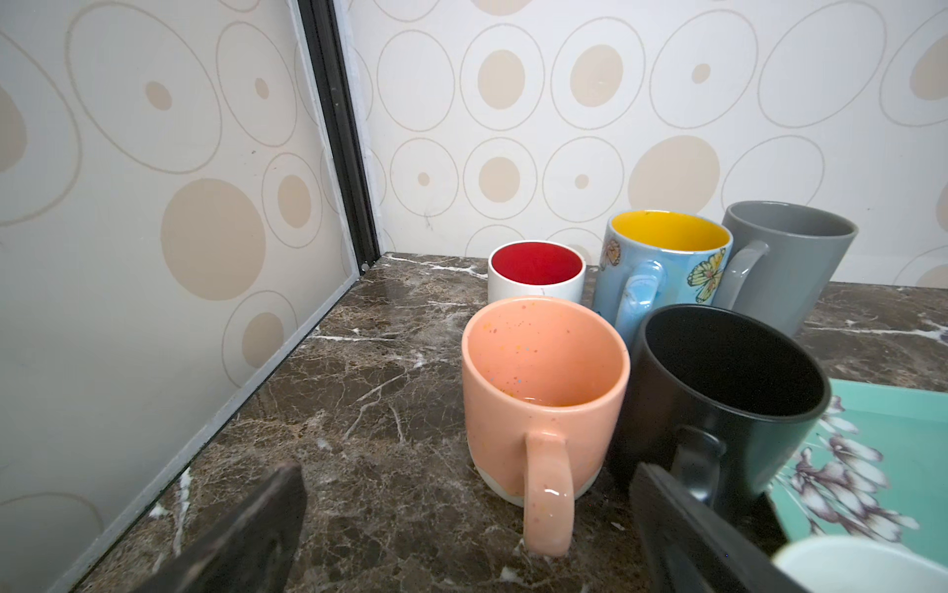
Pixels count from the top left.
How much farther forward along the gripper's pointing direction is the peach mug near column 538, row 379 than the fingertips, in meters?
0.128 m
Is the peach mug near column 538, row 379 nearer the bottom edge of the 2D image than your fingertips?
no
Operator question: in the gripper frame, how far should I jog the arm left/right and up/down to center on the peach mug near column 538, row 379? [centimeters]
right by 5.0 cm, down by 7.2 cm
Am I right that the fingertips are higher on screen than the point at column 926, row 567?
yes
